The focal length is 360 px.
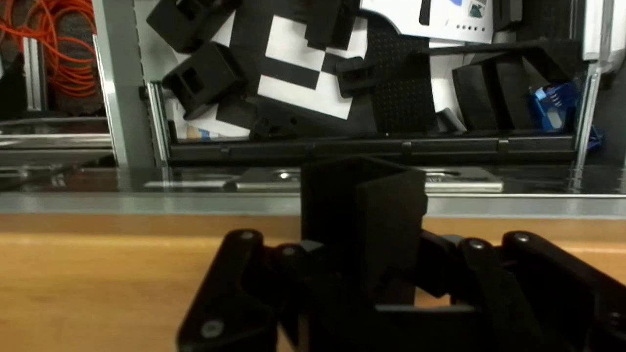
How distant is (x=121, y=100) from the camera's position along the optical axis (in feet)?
1.237

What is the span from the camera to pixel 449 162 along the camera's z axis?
0.360m

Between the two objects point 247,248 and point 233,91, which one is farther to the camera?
point 233,91

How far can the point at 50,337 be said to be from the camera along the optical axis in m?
0.217

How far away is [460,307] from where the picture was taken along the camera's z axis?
3.74 inches

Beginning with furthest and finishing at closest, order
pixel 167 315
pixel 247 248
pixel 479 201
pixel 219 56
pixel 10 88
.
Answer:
pixel 10 88 → pixel 219 56 → pixel 479 201 → pixel 167 315 → pixel 247 248

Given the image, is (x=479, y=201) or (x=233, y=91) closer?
(x=479, y=201)

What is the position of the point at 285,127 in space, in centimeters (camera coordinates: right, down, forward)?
(-3.3, -5.7, 40.6)

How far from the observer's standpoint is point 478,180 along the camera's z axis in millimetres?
271

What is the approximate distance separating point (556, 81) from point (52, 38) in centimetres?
130.4

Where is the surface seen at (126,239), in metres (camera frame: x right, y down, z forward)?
(-0.104, 0.034, 0.198)

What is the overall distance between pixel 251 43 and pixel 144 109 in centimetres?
14.6

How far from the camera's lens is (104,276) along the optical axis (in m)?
0.203

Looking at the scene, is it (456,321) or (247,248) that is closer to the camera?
(456,321)

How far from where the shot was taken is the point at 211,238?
19.4cm

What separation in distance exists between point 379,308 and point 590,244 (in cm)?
14.8

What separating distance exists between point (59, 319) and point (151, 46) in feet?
1.010

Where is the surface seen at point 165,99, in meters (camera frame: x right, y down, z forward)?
(-0.168, -0.088, 0.402)

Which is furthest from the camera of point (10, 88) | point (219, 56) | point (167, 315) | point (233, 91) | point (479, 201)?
point (10, 88)

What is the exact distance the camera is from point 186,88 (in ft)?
1.224

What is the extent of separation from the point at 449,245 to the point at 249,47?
0.338m

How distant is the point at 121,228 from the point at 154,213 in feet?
0.085

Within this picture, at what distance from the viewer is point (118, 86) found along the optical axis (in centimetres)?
37.2
